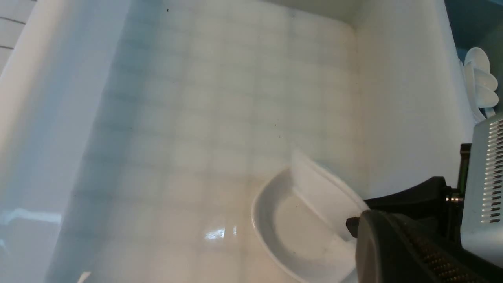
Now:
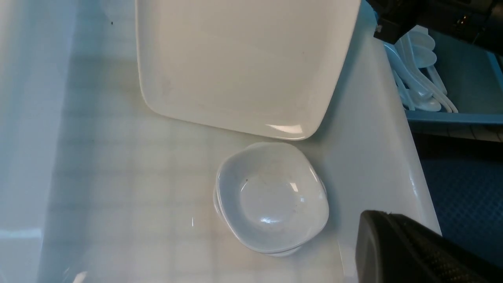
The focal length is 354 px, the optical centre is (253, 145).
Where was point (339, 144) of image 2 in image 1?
[392, 174]
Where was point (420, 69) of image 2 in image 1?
[479, 108]
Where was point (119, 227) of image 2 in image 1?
[144, 226]
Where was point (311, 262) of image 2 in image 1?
out of view
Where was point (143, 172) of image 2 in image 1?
[177, 170]
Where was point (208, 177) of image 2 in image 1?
[244, 187]
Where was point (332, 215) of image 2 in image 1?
hidden
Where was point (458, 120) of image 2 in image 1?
out of view
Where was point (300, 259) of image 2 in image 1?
out of view
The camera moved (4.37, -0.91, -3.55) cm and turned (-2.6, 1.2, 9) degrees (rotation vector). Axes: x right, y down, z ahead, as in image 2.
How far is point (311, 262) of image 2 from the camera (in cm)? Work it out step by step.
In image 1: out of view, so can't triangulate
Depth by eye ~ 42.3 cm
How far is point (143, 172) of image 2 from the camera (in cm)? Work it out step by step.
In image 1: (177, 170)
Lens distortion: small
With the camera's turn undone = (177, 170) rotated by (2.6, -1.2, -9) degrees = (173, 166)
Disparity in x = 173 - 143 = 30 px
Pixels from centre = 173 - 253 = -80 px
Depth = (focal length * move right - pixels from centre * move ahead) / disparity = (354 * 4.37 - (-80) * (-3.55)) / 30 = (1546.98 - 284) / 30 = 1262.98 / 30 = 42.1 cm
